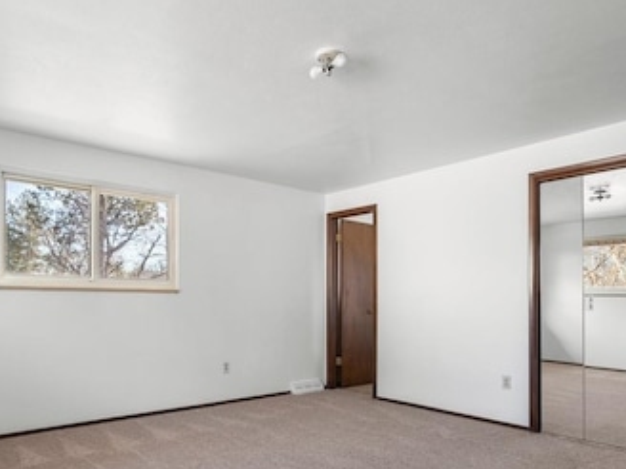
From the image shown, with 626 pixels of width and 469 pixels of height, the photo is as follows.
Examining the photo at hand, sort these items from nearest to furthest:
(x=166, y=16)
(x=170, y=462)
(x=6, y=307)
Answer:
(x=166, y=16), (x=170, y=462), (x=6, y=307)

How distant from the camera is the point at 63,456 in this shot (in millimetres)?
2841

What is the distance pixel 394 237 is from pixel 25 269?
3565 mm

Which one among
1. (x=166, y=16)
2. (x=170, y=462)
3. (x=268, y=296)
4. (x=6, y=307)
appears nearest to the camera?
(x=166, y=16)

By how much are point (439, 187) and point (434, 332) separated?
142 centimetres

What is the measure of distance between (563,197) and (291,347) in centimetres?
304

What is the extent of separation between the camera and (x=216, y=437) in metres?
3.41

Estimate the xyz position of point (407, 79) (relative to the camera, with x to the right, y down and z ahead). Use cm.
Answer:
(53, -89, 303)

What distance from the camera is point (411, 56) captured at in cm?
277

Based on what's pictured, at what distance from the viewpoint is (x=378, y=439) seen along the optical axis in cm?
351

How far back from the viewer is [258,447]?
321cm

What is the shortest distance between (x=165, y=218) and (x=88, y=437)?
7.01 feet

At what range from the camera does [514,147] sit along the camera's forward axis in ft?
14.4

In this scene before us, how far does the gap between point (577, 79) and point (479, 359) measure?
236 centimetres

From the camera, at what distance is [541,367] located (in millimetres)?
3943

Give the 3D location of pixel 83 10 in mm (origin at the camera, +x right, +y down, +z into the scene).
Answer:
(-1068, -1007, 2198)

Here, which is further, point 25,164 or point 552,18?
point 25,164

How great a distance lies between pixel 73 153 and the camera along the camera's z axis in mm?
3937

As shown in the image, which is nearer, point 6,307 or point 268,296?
point 6,307

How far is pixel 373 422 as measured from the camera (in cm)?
403

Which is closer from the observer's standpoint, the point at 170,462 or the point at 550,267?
the point at 170,462

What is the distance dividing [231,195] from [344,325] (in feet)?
6.93

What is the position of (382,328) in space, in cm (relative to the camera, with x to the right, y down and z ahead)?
(72, 106, 513)
